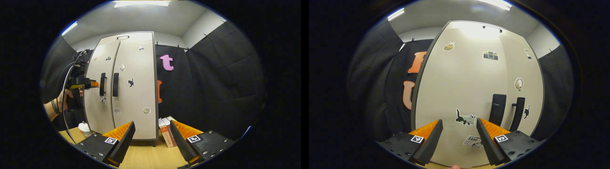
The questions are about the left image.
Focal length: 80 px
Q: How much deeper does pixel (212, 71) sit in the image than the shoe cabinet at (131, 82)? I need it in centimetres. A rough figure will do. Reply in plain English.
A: Estimated 21 centimeters.
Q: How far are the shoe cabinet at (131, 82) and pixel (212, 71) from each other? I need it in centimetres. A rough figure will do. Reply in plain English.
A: Best guess: 90 centimeters.
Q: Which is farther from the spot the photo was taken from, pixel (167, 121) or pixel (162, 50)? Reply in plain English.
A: It's pixel (162, 50).
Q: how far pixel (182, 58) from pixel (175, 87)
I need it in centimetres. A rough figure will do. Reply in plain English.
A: 55 centimeters or so.
